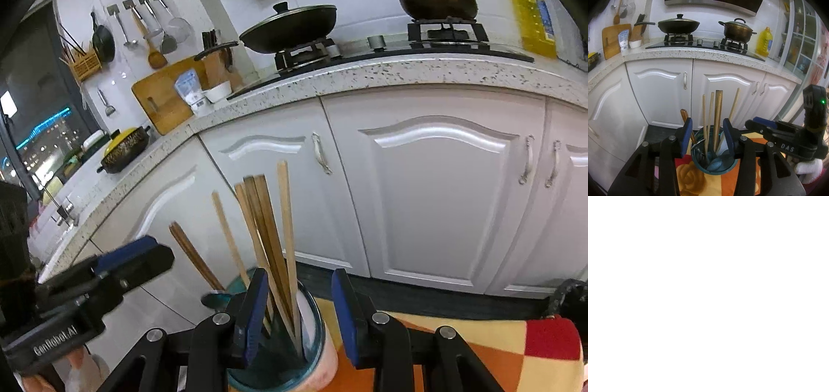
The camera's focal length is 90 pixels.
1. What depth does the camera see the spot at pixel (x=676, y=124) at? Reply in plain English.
Looks like 78.1 centimeters.
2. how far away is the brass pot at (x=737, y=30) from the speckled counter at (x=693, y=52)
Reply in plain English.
I'd say 39.8 centimeters.
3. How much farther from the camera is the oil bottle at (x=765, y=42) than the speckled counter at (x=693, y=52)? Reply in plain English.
Around 30.0 centimeters deeper.
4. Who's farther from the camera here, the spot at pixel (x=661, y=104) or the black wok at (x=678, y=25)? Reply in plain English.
Probably the spot at pixel (x=661, y=104).
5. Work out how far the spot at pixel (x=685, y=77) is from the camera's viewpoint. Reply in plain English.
47.4 centimeters from the camera.
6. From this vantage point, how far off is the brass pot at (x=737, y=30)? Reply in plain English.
49.3 centimeters or so.
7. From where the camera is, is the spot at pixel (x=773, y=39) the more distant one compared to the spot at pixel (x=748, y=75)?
Yes
